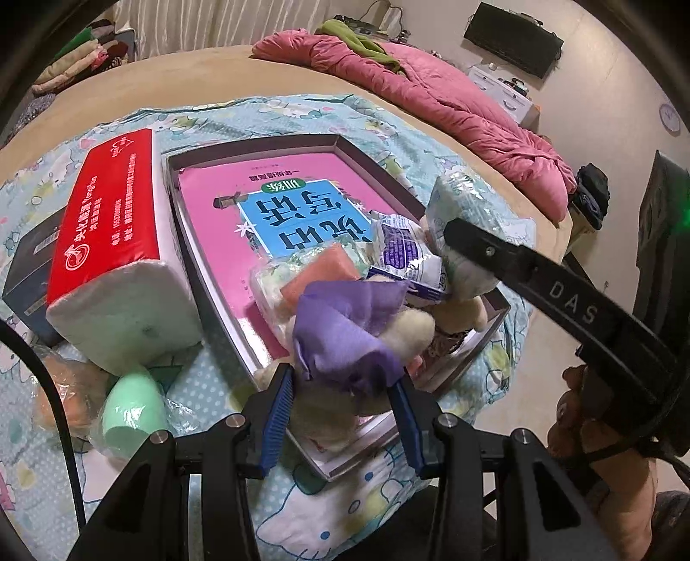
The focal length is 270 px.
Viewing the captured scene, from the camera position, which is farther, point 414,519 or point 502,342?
point 502,342

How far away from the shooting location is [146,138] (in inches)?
5.43

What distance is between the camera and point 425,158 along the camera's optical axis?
1.229ft

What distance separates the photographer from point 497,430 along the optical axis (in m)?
0.728

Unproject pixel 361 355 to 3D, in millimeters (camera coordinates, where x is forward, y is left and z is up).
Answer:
(92, -7, -19)

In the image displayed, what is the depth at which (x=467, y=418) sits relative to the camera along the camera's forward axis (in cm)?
19.1

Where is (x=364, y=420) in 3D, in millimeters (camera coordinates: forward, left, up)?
(152, -13, -73)

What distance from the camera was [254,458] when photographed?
62 millimetres

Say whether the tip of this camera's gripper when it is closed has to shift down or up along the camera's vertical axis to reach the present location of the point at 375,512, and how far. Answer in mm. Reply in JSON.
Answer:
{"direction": "down", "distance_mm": 102}

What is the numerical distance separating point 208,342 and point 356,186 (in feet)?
0.777

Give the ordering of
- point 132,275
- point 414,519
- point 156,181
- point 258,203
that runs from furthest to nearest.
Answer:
point 258,203 → point 414,519 → point 156,181 → point 132,275

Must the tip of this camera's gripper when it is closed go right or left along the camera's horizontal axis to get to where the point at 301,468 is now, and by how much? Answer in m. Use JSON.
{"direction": "left", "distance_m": 0.024}

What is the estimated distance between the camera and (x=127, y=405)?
9.6 cm

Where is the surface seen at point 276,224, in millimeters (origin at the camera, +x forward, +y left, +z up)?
(223, 59, 69)

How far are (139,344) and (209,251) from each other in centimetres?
9.5

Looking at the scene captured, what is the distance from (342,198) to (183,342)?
21.3cm

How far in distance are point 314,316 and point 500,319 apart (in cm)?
19.0

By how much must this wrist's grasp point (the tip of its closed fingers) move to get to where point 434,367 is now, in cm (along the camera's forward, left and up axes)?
(5.7, -6.9, -1.5)

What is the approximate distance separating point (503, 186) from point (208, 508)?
678 mm

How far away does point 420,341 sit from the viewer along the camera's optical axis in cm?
10.3

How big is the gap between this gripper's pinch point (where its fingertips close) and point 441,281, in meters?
0.075

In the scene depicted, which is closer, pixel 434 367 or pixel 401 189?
pixel 434 367

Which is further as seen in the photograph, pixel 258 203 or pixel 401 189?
pixel 401 189

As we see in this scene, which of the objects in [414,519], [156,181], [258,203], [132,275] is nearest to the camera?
[132,275]

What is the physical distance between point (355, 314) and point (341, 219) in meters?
0.173

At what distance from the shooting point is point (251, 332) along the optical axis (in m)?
0.167

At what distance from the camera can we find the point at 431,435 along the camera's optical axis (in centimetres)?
7.0
